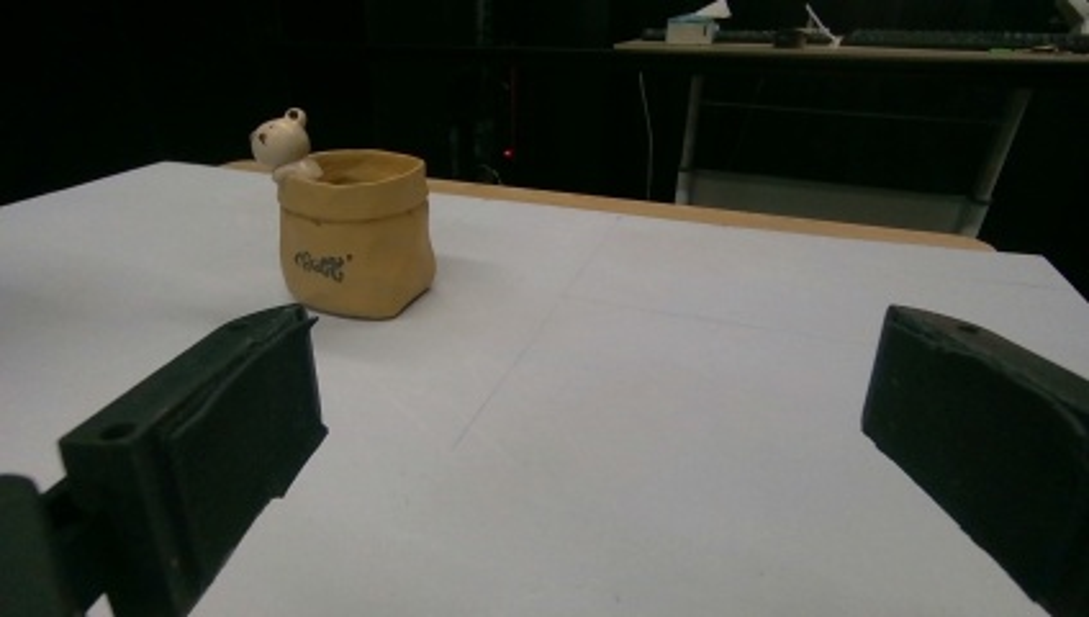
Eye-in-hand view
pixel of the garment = not in frame
the pot physical width (millimetres) = 77
